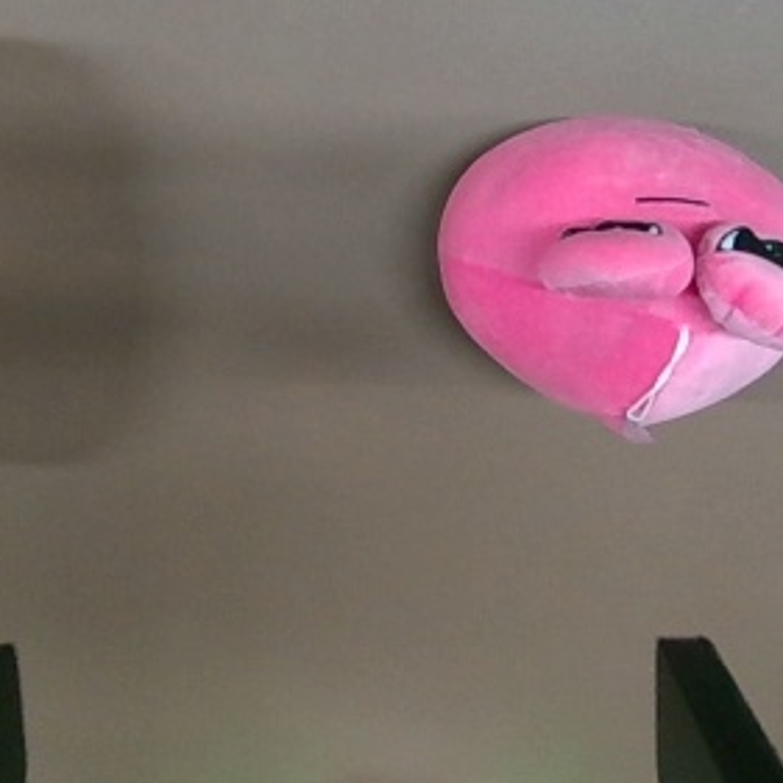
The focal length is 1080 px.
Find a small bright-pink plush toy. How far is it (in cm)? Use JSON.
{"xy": [631, 263], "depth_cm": 42.6}
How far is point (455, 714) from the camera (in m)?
0.704
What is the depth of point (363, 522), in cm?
67.5
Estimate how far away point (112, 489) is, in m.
0.685
